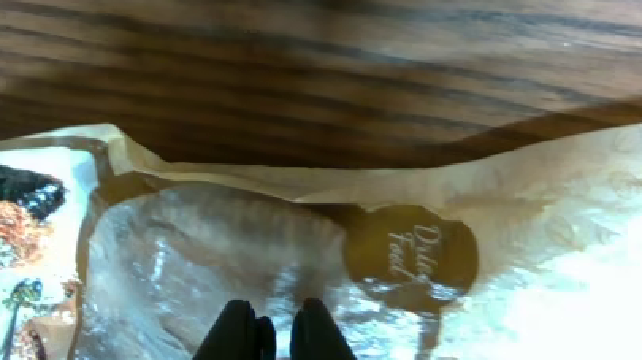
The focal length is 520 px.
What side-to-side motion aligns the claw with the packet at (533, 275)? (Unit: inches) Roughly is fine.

right 2in

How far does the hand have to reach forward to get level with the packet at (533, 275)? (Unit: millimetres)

7mm

